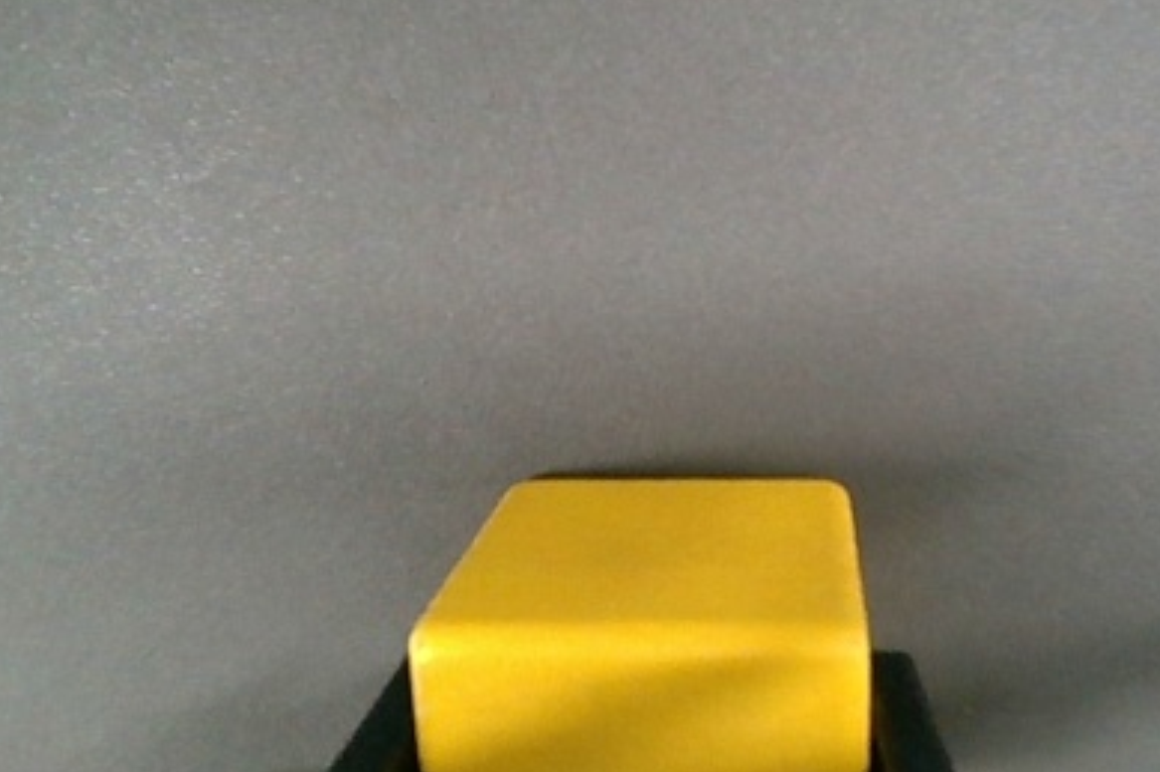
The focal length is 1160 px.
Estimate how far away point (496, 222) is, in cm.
16.4
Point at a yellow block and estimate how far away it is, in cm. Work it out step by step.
Location: (636, 663)
Opposite edges: (418, 751), (866, 751)
Span in pixels = 866 - 418 = 448 px
Actual span ≈ 4.9 cm
Distance = focal length * actual span / span in pixels = 1160 * 4.9 / 448 = 12.7 cm
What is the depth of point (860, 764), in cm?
12.5
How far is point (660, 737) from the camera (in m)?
0.125
